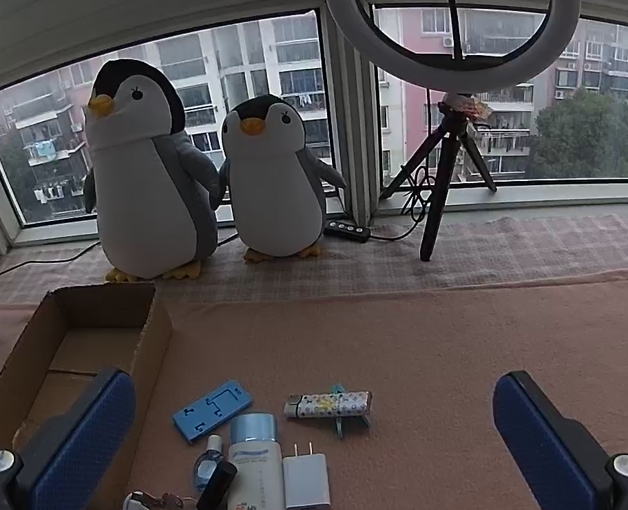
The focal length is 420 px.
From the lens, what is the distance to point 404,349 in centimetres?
43.5

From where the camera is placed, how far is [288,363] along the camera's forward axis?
1.438 ft

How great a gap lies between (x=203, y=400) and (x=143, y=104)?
0.360 m

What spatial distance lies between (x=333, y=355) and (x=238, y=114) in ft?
1.000

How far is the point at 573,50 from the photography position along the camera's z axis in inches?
20.26

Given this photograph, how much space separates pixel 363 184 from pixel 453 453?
0.389m

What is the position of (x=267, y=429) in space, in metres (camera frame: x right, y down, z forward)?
(-0.040, 0.153, 0.348)

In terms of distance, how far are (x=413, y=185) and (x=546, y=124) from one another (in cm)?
26.7

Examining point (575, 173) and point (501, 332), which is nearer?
point (501, 332)

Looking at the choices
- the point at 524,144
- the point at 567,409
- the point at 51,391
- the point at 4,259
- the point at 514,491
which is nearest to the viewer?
the point at 514,491

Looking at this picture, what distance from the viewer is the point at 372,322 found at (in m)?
0.474

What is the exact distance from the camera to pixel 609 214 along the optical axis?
59.0 cm

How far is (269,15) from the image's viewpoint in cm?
50.2

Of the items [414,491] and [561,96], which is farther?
[561,96]

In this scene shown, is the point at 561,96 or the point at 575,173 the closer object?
the point at 561,96

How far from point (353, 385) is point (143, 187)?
355 millimetres

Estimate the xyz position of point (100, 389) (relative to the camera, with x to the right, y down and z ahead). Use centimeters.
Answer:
(-5.3, 3.4, 9.3)

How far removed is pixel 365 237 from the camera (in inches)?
23.66

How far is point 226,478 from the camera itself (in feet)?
0.986

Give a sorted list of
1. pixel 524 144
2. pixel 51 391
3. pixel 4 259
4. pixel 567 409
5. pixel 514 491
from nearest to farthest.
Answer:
pixel 514 491
pixel 567 409
pixel 51 391
pixel 524 144
pixel 4 259

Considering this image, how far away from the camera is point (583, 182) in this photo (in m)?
0.644

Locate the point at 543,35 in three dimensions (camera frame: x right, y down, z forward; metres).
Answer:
(0.233, -0.222, 0.344)

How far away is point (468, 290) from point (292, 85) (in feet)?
1.212
